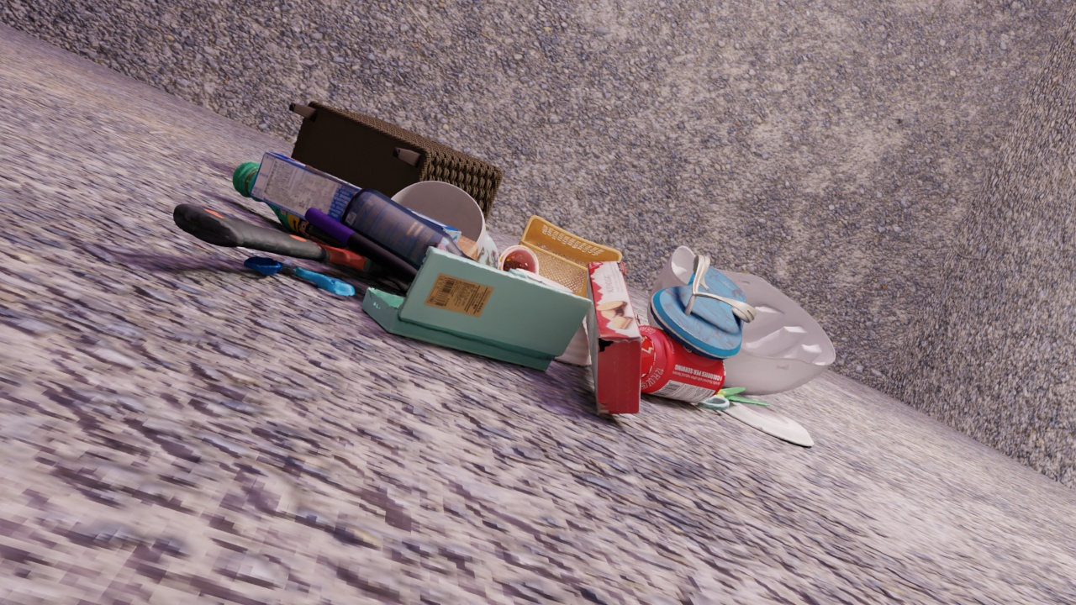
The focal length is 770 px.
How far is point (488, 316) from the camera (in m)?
0.670
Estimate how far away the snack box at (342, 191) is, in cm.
83.0
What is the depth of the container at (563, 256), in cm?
141.2
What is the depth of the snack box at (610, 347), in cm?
78.4
